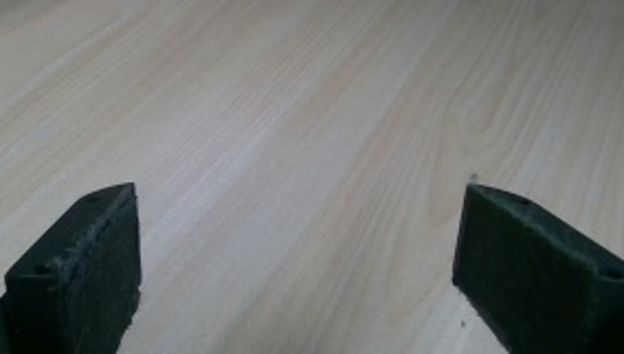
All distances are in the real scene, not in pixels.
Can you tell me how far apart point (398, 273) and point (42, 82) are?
15.3 cm

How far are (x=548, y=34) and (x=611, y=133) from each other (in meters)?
0.066

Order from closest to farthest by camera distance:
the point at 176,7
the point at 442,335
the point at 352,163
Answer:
the point at 442,335
the point at 352,163
the point at 176,7

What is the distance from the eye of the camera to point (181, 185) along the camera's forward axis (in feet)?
0.537

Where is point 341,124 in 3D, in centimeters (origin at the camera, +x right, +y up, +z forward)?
(1.1, 2.1, 19.5)

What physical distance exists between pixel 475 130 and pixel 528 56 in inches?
2.56

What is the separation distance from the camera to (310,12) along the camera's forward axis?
234 millimetres

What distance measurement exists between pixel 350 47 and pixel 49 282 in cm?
18.6

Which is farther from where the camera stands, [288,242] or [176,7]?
[176,7]

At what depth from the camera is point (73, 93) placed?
17.8 centimetres

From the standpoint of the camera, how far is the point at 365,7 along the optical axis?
0.801 ft

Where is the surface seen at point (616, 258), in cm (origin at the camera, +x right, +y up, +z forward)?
(4.4, -1.2, 7.4)

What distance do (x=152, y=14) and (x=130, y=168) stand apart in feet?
0.288

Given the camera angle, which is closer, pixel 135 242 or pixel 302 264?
pixel 135 242

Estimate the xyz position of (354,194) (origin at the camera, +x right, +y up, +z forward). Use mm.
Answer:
(15, -6, 176)

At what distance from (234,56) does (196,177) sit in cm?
6.7

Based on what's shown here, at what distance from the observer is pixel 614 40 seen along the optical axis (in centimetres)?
26.4

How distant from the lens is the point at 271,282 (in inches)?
5.89

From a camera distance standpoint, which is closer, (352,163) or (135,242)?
(135,242)

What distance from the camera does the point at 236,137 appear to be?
0.593 ft

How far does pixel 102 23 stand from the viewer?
0.671 feet

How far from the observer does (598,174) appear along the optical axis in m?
0.204

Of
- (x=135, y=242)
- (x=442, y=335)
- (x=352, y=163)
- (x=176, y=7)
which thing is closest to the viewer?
(x=135, y=242)
